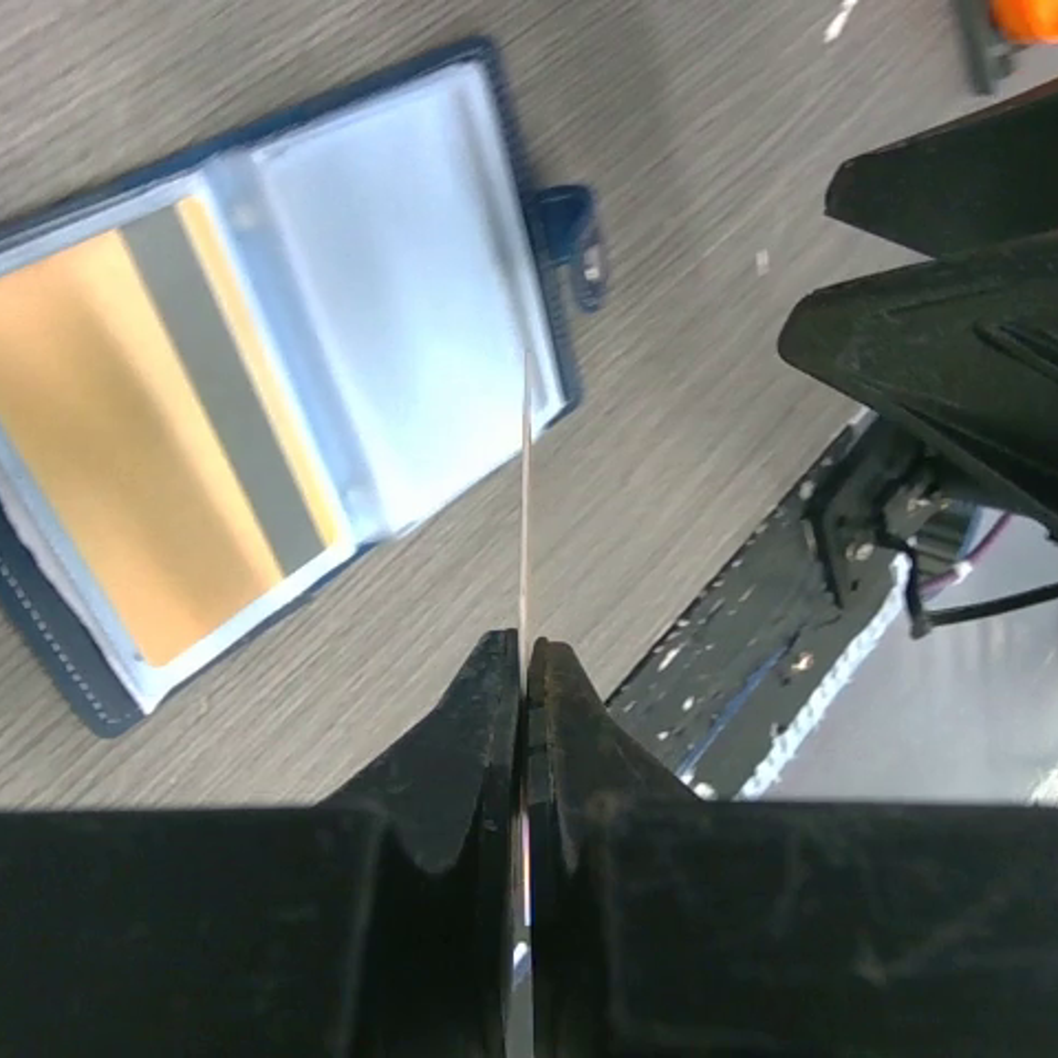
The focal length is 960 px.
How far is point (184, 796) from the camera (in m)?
0.234
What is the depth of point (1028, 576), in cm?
57.7
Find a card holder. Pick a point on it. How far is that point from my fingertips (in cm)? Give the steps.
Where the fingertips would meet: at (515, 649), depth ≈ 14.9 cm
Card holder: at (258, 435), depth ≈ 20.9 cm
Forward = object depth − fingertip depth = 20.9 − 14.9 = 6.0 cm
Right of the fingertips ≈ -5.7 cm
Down from the fingertips ≈ -4.0 cm
Distance = √(forward² + right² + down²) = √(6.0² + (-5.7)² + (-4.0)²) = 9.2 cm
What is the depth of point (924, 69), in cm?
37.2
